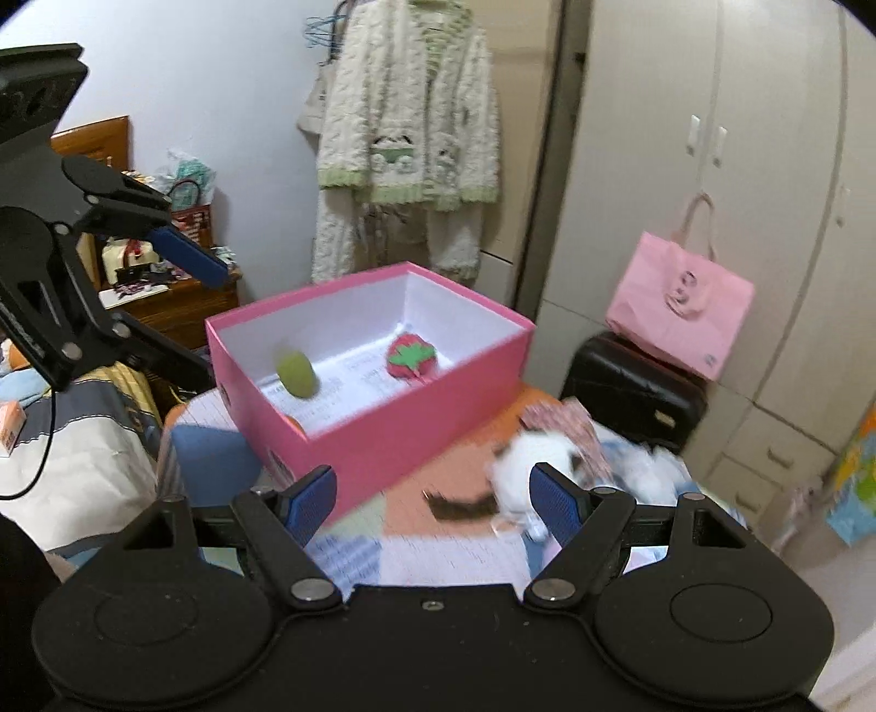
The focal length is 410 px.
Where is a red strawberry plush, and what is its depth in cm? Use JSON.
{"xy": [411, 356], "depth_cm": 49.5}
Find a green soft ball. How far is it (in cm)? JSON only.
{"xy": [297, 374], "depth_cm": 44.0}
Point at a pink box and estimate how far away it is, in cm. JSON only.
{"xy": [384, 433], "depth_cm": 32.1}
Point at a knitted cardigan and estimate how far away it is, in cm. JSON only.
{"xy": [411, 143], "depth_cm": 96.3}
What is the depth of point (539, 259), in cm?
131.4
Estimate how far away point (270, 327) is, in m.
0.426
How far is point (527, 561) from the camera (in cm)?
32.1
